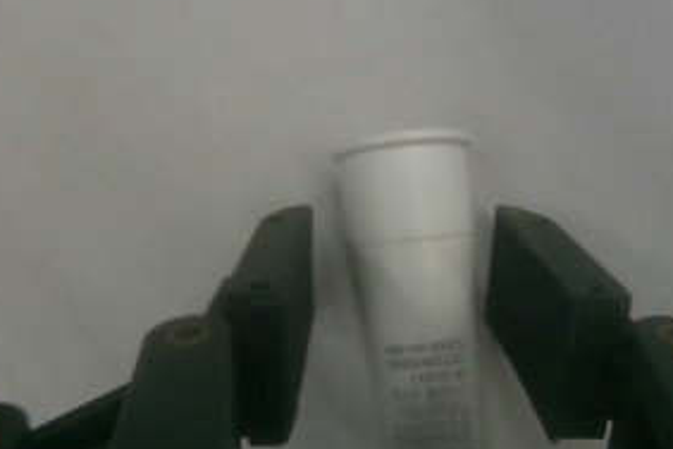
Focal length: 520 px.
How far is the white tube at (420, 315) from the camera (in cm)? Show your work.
Real size ≈ 1.9 cm
Edge pixels: (367, 320), (474, 311)
Size in the image = √((474 - 367)² + (320 - 311)²) = 107 px
Depth = focal length · real size / size in the image = 520 · 1.9 / 107 = 9.2 cm
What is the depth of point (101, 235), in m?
0.12
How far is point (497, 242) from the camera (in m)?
0.09
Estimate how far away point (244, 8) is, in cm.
12.1
